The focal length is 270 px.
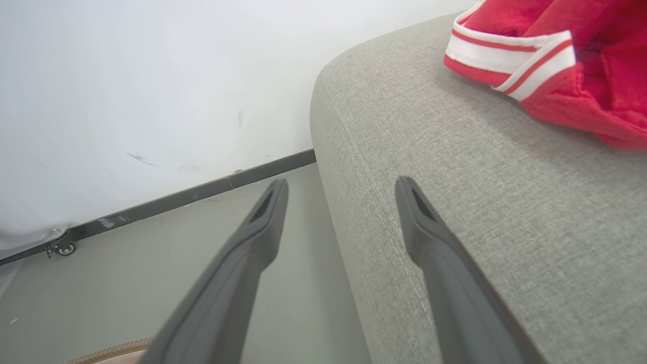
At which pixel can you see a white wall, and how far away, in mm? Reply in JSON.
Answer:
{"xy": [140, 62], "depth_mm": 532}

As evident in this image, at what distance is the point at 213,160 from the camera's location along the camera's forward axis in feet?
2.342

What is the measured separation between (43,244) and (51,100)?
0.409 metres

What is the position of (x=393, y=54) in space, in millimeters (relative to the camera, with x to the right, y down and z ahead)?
(76, -138, 292)

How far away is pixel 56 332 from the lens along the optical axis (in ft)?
1.871

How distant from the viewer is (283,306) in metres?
0.503

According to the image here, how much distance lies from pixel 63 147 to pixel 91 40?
0.885 feet

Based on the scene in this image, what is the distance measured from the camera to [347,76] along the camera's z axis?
0.309 metres

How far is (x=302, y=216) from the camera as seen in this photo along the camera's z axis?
0.646 meters

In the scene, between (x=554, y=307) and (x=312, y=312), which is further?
(x=312, y=312)

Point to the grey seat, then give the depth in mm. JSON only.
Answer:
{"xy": [524, 210], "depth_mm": 132}

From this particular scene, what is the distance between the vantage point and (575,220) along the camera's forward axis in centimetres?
12.0

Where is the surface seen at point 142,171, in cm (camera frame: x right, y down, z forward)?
(-45.7, -2.7, 68.7)

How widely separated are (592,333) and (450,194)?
82 mm

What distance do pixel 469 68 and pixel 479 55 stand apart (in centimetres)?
1.2

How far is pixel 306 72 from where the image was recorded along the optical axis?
2.023 feet

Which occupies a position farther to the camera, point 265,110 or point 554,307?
point 265,110

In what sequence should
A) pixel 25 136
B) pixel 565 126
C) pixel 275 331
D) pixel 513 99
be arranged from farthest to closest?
pixel 25 136
pixel 275 331
pixel 513 99
pixel 565 126

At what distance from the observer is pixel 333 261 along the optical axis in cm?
54.4
